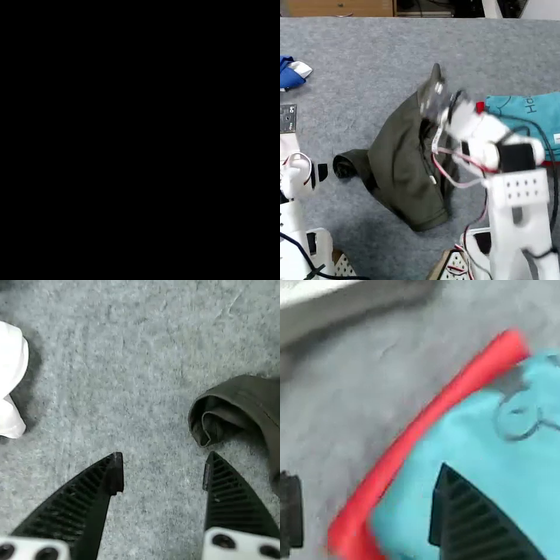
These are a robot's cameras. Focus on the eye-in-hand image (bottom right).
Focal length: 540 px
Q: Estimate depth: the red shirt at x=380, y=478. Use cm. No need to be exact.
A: ~25cm
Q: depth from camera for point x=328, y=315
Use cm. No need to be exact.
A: ~25cm
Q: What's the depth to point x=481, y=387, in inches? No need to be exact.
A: ~11in
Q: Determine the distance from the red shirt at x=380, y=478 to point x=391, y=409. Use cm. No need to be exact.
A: ~4cm
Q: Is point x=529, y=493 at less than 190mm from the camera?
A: No
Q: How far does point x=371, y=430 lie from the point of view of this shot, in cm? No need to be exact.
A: ~26cm
